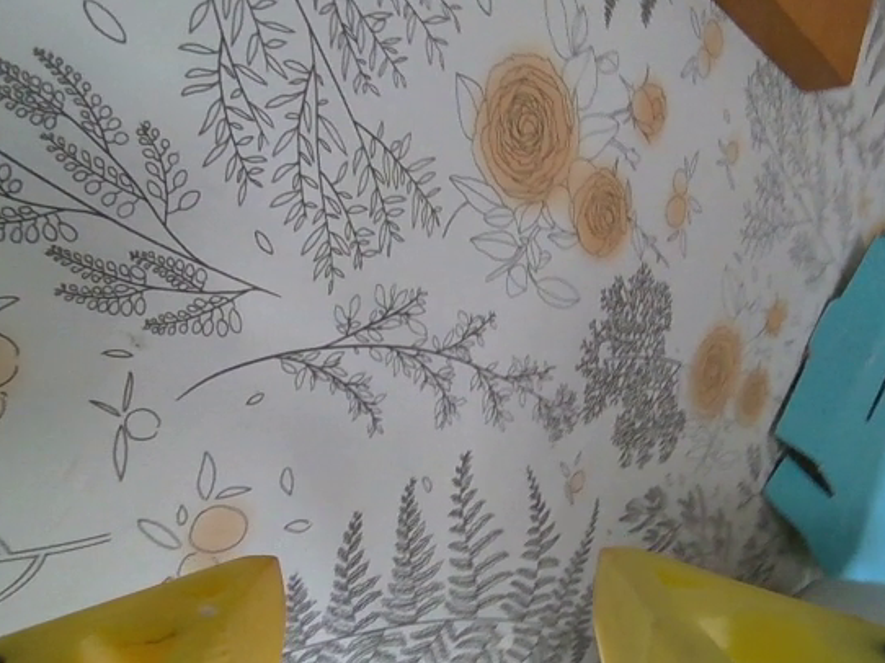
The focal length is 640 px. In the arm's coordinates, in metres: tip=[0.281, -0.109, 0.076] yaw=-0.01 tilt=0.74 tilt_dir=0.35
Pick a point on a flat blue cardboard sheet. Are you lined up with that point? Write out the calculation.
Flat blue cardboard sheet: at (864, 431)
Spot straight below the gripper: (253, 462)
Offset right in the image ≈ 0.329 m
Offset up in the image ≈ -0.065 m, ignoring height (the point only appears above the landing spot because of the viewpoint)
Image right, in the arm's axes = (cos(yaw), sin(yaw)) = (cos(-0.01), sin(-0.01)) = (1.000, -0.010)
Image up, in the arm's axes = (-sin(yaw), cos(yaw)) = (0.010, 1.000)
Move = offset right × image right + offset up × image up = 0.329 × (1.000, -0.010) + (-0.065) × (0.010, 1.000) = (0.328, -0.068) m
Goal = tip + move = (0.281, -0.109) + (0.328, -0.068) = (0.609, -0.177) m
Distance to move = √(0.328² + (-0.068)²) = 0.335 m
Lined up (within 0.02 m)? 0.335 ≥ 0.02, so no
